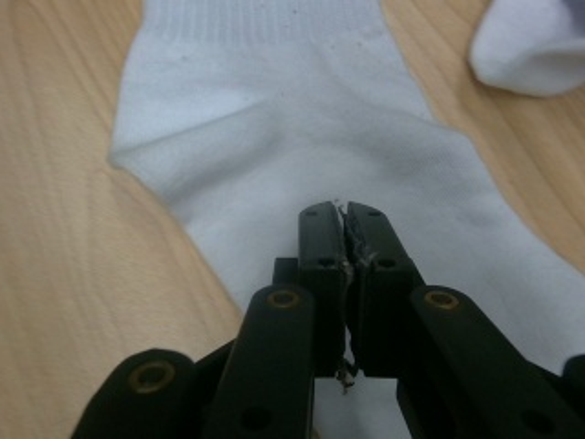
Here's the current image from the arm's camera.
| pixel 52,147–the flat white cotton sock near 315,156 distance | 7.5 cm |
| pixel 291,288 → pixel 496,253 length | 7.1 cm |
| 3D dist pixel 329,125 to pixel 132,299 | 7.4 cm |
| pixel 132,299 range from camera | 10.9 cm |
| distance camera to the flat white cotton sock near 315,156 | 11.5 cm |
| true distance pixel 260,143 to pixel 11,117 | 7.1 cm |
| pixel 11,117 z-depth | 11.4 cm |
| depth to pixel 52,147 | 11.3 cm |
